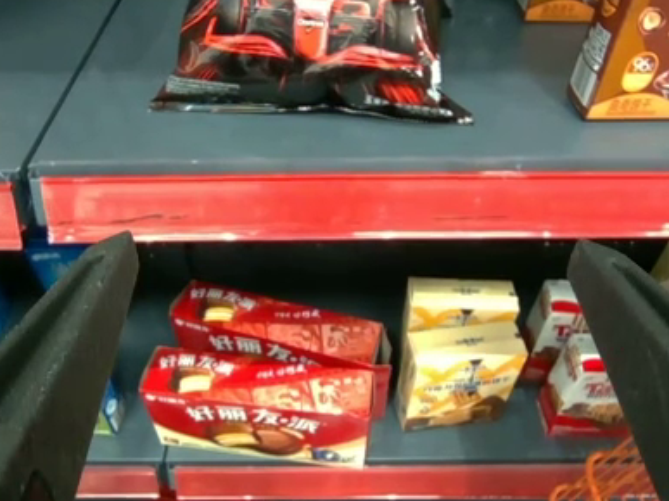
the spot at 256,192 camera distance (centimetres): 35.7
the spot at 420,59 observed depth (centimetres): 36.3
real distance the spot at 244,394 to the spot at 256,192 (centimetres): 31.1
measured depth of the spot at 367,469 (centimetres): 66.7
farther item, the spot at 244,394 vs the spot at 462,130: spot at 244,394
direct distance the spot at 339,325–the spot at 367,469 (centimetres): 17.7
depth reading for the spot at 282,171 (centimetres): 35.5
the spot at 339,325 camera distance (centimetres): 66.3
